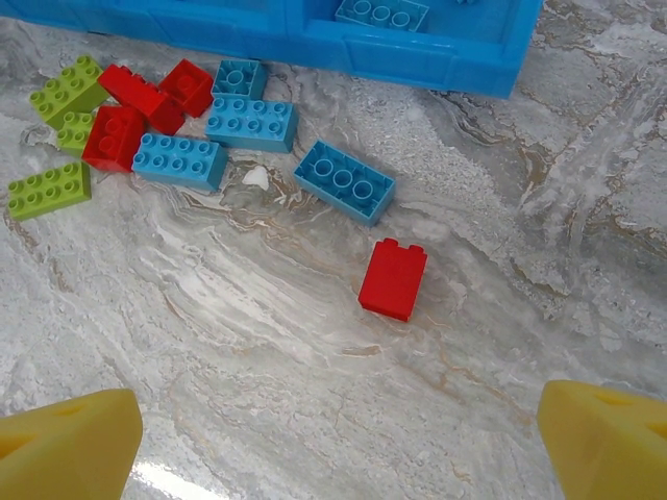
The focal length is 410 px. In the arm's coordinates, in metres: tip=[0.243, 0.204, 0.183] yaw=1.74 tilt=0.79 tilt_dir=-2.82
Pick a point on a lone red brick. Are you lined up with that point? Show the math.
Lone red brick: pixel (393, 279)
Going straight down, the gripper lands at: (382, 395)
Gap right in the picture ≈ 0.012 m
Gap up in the picture ≈ 0.065 m
Picture right, in the arm's axes = (cos(yaw), sin(yaw)) = (cos(1.74), sin(1.74)) = (-0.168, 0.986)
Picture up, in the arm's axes = (-sin(yaw), cos(yaw)) = (-0.986, -0.168)
Move = gap right × picture right + gap up × picture up = 0.012 × (-0.168, 0.986) + 0.065 × (-0.986, -0.168) = (-0.066, 0.001) m
New position = tip + move = (0.243, 0.204) + (-0.066, 0.001) = (0.177, 0.205) m
Distance to move = √((-0.066)² + 0.001²) = 0.066 m
Lined up (within 0.02 m)? 0.066 ≥ 0.02, so no
